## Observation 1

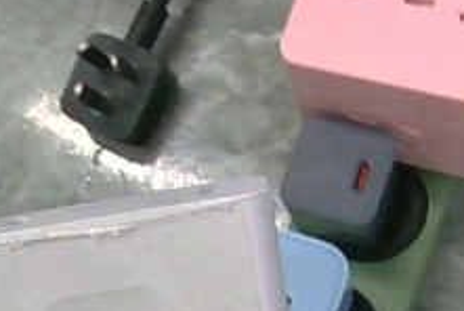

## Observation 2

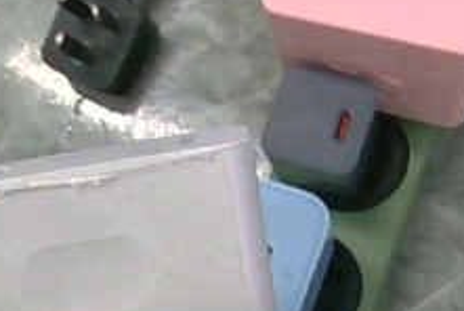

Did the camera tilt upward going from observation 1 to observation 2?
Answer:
no
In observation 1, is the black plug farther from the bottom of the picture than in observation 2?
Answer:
no
